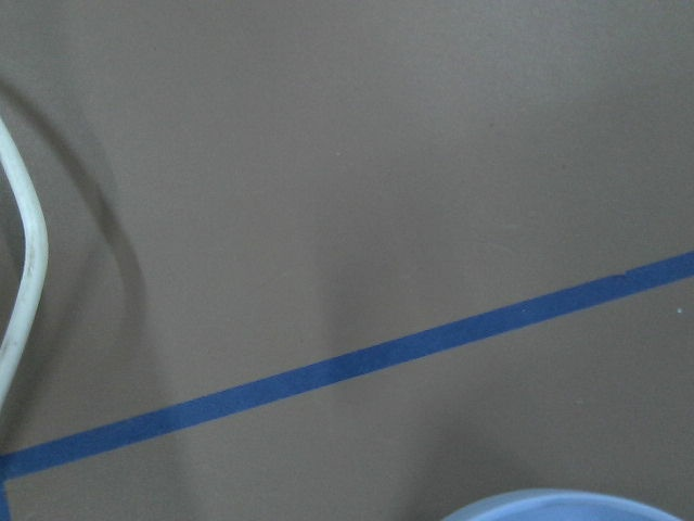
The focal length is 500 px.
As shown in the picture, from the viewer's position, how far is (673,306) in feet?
0.68

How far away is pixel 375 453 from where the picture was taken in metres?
0.20

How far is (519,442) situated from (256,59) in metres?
0.20

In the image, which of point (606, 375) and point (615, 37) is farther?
point (615, 37)

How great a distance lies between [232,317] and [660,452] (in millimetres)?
179

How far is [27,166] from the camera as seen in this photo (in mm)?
215

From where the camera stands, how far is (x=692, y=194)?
0.700 feet

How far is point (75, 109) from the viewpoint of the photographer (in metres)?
0.22

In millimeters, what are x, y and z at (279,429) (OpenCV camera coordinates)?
(-27, 66, 201)

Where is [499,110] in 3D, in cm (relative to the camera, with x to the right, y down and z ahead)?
(6.6, -6.6, 21.9)

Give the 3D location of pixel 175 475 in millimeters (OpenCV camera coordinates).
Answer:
(-68, 84, 198)

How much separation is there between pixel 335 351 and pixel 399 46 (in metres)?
0.14

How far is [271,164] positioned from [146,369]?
9.9 cm

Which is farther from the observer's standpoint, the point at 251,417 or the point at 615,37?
the point at 615,37

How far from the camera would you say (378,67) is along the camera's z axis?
22.2cm

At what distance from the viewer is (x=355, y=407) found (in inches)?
7.94

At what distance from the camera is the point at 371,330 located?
0.21 m

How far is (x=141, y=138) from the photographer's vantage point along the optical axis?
217mm

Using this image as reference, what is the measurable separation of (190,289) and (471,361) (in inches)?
4.68

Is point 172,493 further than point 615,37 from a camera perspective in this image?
No

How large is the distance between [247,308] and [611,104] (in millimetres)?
179
